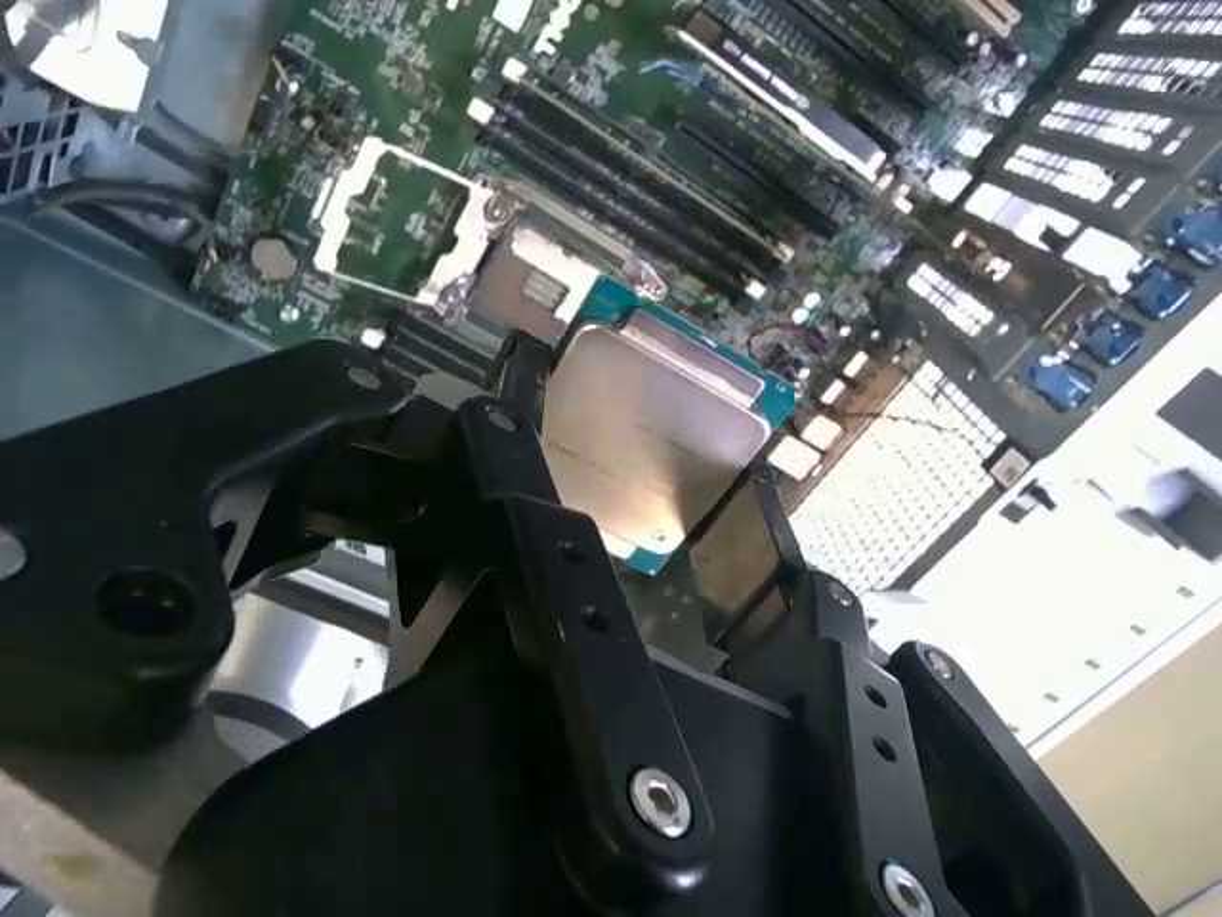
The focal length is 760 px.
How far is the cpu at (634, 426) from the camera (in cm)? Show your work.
Actual size ≈ 4.0 cm
Endpoints: (551, 373), (728, 487)
Apparent size = √((728 − 551)² + (487 − 373)²) = 211 px
Distance = focal length × actual size / apparent size = 760 × 4.0 / 211 = 14.4 cm
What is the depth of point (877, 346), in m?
0.373
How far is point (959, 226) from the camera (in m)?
0.341
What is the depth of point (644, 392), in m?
0.134
